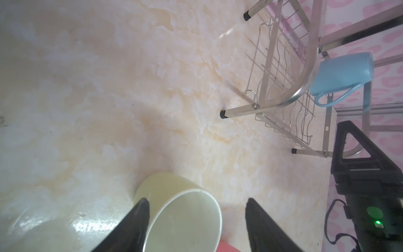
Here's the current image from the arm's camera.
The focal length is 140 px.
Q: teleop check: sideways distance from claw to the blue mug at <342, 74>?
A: 34.0 cm right
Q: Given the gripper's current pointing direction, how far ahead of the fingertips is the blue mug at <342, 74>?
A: around 27.2 cm
